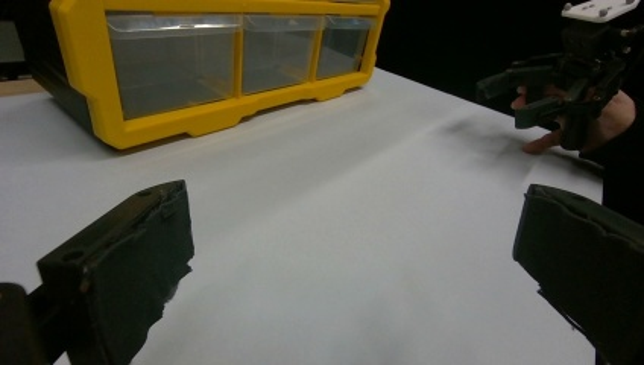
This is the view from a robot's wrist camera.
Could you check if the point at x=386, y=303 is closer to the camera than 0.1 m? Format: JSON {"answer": false}
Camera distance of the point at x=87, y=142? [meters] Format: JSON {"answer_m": 0.277}
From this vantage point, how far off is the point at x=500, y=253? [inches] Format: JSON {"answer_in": 10.1}
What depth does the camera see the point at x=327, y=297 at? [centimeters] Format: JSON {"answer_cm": 19.5}
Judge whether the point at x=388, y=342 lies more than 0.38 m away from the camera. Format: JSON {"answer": false}
